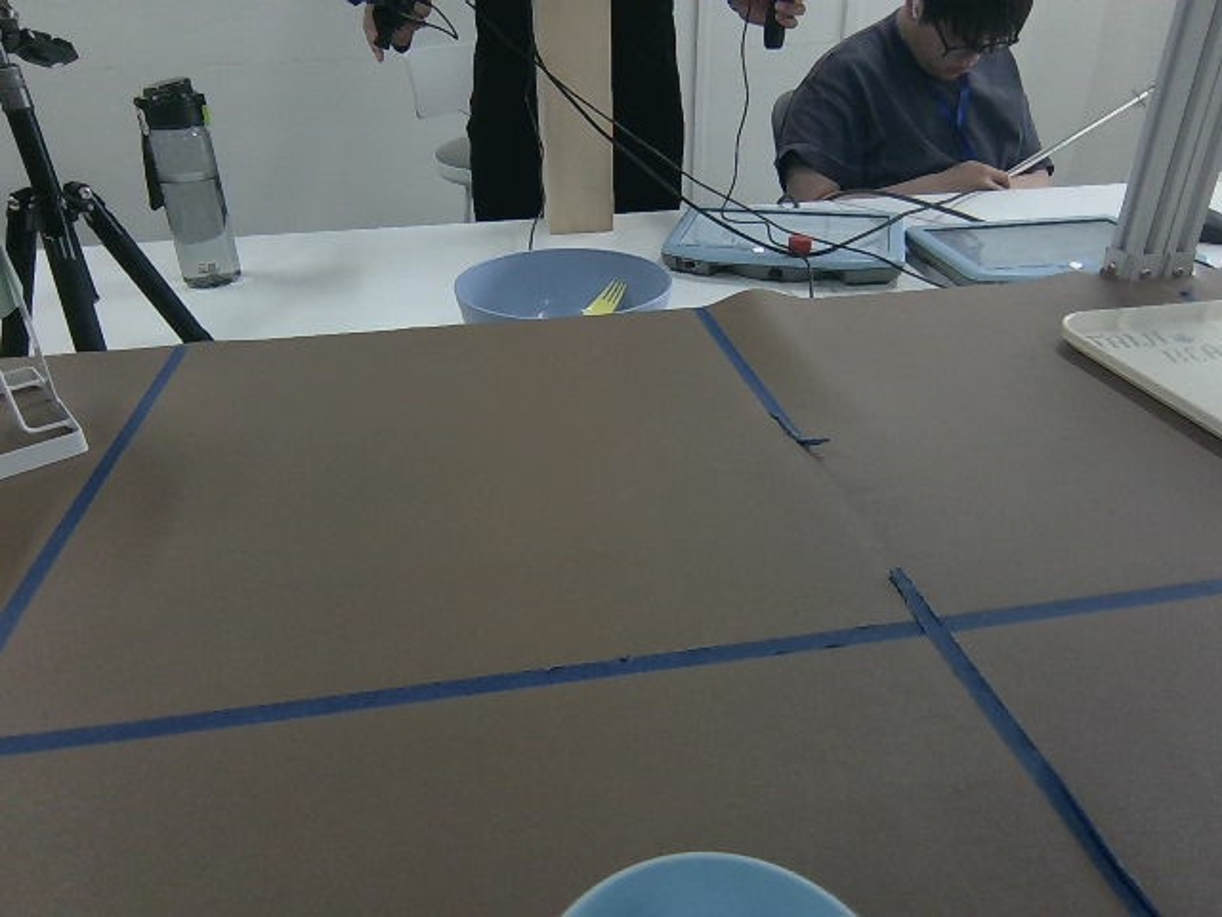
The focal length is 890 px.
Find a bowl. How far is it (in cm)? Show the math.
Location: (548, 281)
Opposite edges: (455, 289), (668, 276)
Span in the image = sqrt((668 - 455)^2 + (289 - 276)^2) = 213 px
Physical span ≈ 19.6 cm
Distance = focal length * physical span / span in the image = 890 * 19.6 / 213 = 81.9 cm
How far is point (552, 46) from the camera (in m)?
1.150
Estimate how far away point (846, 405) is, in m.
0.569
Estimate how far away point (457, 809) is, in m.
0.309
